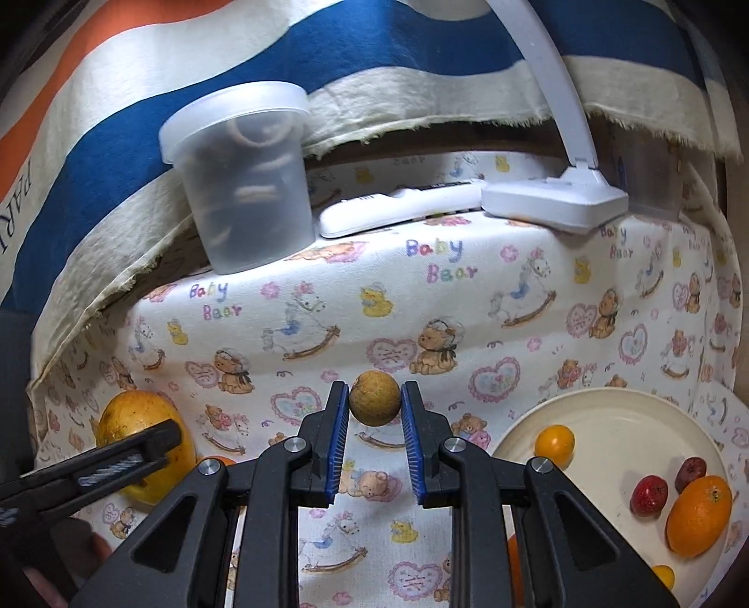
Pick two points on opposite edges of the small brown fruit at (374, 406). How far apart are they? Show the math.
Physical size ≈ 2.4 cm
Edge pixels: (374, 370), (374, 426)
Size in the image = 426 − 370 = 56 px
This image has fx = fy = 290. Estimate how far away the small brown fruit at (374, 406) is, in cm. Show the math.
Distance = focal length × physical size ÷ size in the image = 290 × 2.4 ÷ 56 = 12.4 cm
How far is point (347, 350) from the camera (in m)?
0.163
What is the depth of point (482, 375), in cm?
17.1
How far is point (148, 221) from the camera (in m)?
0.143
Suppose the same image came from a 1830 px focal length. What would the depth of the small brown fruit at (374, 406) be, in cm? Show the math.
Distance = focal length × physical size ÷ size in the image = 1830 × 2.4 ÷ 56 = 78.4 cm
